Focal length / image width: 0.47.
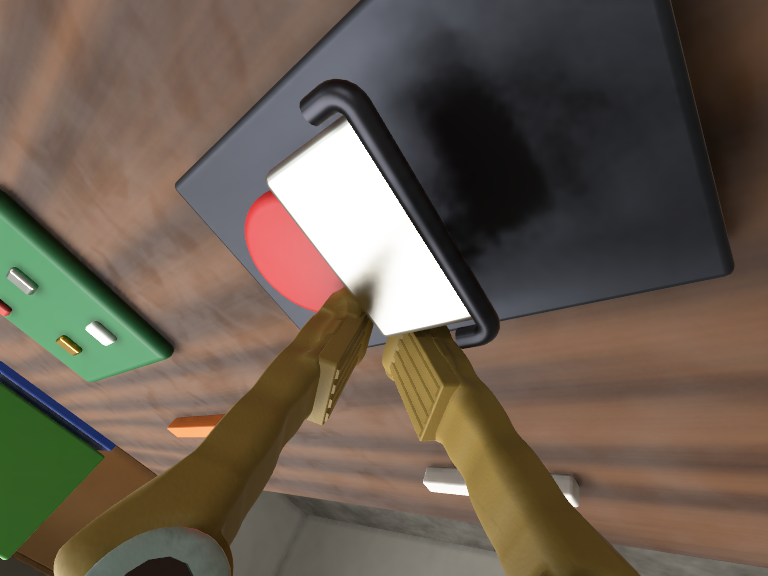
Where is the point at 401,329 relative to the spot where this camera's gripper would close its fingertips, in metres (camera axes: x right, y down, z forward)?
(0.007, -0.002, -0.024)

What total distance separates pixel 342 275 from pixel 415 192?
0.120ft

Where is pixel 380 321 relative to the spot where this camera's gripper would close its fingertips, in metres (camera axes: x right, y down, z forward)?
(0.001, -0.004, -0.022)

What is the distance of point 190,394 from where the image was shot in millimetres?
364

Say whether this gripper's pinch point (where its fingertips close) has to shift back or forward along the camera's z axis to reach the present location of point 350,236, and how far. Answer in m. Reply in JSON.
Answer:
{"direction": "back", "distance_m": 0.039}

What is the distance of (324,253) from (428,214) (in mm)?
35

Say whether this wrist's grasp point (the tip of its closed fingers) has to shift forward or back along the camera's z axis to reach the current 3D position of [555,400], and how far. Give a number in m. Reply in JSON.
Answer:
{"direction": "forward", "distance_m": 0.044}

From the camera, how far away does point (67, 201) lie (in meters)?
0.23

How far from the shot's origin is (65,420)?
71.5 centimetres

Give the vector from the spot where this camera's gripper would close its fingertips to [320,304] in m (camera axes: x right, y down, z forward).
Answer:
(-0.022, -0.008, 0.006)

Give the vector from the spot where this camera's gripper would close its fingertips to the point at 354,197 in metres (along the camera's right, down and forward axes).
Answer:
(-0.005, -0.035, -0.047)

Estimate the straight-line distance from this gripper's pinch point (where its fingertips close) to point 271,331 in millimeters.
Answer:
123

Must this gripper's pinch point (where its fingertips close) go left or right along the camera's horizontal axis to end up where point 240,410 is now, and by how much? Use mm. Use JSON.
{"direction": "left", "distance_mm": 27}

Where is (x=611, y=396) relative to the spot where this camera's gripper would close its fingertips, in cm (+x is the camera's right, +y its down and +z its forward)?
(10.2, 3.4, 3.0)

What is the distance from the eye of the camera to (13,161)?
0.22 m

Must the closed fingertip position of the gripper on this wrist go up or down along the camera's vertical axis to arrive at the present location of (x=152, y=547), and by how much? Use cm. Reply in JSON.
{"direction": "down", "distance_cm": 2.0}

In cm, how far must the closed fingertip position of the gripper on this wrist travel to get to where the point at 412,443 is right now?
15.7

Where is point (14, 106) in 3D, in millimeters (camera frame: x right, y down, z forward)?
(-190, -93, 192)

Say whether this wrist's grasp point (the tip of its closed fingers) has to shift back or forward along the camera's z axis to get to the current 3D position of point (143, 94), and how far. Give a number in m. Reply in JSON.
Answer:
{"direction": "forward", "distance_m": 0.021}

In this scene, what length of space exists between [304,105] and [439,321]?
0.06 meters
